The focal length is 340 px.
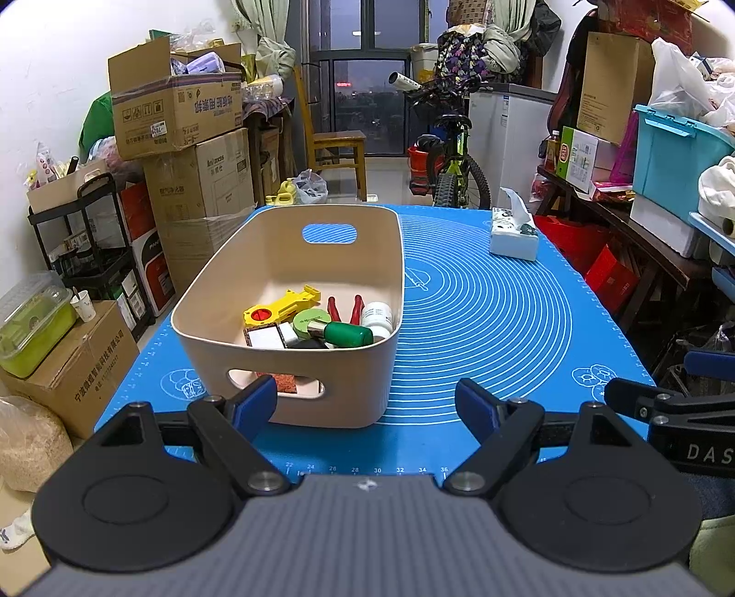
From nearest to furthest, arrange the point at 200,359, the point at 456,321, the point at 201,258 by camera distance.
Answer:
the point at 200,359
the point at 456,321
the point at 201,258

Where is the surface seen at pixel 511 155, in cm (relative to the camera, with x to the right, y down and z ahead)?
(67.5, -68.9, 143.7)

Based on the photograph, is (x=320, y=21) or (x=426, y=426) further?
(x=320, y=21)

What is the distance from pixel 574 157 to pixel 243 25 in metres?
1.910

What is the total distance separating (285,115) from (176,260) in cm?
111.2

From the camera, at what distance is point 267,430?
0.987ft

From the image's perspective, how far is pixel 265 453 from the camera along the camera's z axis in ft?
0.917

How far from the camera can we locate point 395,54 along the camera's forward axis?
8.327 feet

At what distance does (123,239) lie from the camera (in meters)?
0.935

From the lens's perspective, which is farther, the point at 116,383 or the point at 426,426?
the point at 116,383

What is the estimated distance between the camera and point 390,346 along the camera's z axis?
0.246m

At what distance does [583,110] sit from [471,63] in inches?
43.23

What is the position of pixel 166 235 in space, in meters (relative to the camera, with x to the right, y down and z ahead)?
(-0.722, -0.229, 1.054)

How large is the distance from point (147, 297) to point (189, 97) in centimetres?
72.7

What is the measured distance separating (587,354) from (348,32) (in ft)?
10.742

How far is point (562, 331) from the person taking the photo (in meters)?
0.418

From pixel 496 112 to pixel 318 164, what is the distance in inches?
45.42

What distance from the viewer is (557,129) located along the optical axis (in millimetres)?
1164

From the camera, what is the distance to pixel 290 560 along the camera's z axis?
3.9 cm

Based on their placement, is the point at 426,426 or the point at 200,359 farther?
the point at 426,426

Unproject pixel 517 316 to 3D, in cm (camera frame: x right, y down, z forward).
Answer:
(20.6, 2.3, 44.6)

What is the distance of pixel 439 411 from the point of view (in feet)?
1.055

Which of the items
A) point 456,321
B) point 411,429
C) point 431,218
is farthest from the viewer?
point 431,218
